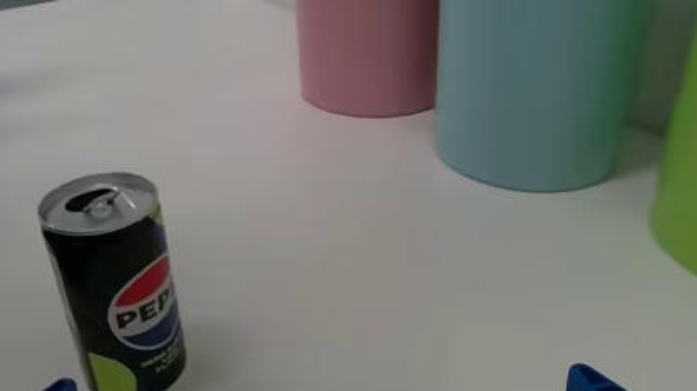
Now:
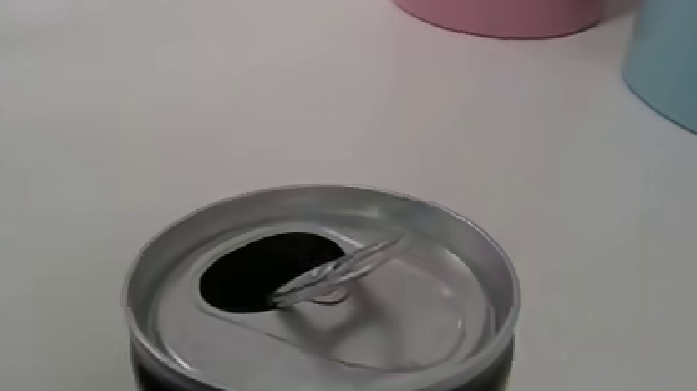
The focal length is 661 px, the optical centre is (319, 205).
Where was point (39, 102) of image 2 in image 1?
[59, 157]
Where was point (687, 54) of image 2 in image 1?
[445, 127]
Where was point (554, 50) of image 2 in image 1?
[394, 126]
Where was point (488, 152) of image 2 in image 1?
[322, 186]
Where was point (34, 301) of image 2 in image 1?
hidden
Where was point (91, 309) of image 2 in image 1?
hidden
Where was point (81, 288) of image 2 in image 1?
hidden
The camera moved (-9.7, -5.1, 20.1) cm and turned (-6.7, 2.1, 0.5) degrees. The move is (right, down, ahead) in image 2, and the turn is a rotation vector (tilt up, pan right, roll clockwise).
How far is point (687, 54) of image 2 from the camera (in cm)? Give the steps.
Match in image 1: (445, 127)
Lens distortion: small
Corrected for the turn = (445, 127) rotated by (6.7, -2.1, -0.5) degrees = (421, 47)
Disparity in x = 421 - 687 = -266 px
Pixels from centre = 421 - 319 = 102 px
Depth = (focal length × move right - pixels from centre × move ahead) / disparity = (661 × (-9.7) - 102 × 20.1) / (-266) = (-6411.7 - 2050.2) / (-266) = -8461.9 / (-266) = 31.8 cm
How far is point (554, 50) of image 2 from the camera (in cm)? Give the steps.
Match in image 1: (394, 126)
Lens distortion: small
Corrected for the turn = (394, 126) rotated by (6.7, -2.1, -0.5) degrees = (370, 46)
Disparity in x = 370 - 554 = -184 px
Pixels from centre = 370 - 319 = 51 px
Depth = (focal length × move right - pixels from centre × move ahead) / disparity = (661 × (-9.7) - 51 × 20.1) / (-184) = (-6411.7 - 1025.1) / (-184) = -7436.8 / (-184) = 40.4 cm
